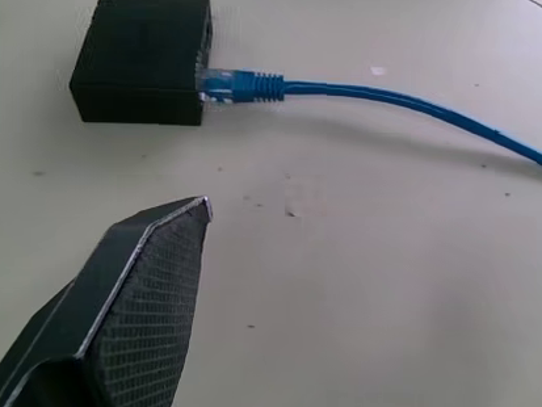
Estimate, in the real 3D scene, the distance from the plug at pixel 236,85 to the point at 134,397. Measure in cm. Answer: 14.3 centimeters
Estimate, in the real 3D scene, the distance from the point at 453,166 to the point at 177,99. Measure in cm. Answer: 10.3 centimeters
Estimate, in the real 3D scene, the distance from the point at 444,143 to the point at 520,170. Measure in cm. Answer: 3.0 centimeters
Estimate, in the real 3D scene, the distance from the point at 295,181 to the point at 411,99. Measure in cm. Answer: 5.7 centimeters
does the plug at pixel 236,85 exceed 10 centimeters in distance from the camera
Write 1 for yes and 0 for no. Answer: 1
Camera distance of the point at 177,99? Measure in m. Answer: 0.187 meters
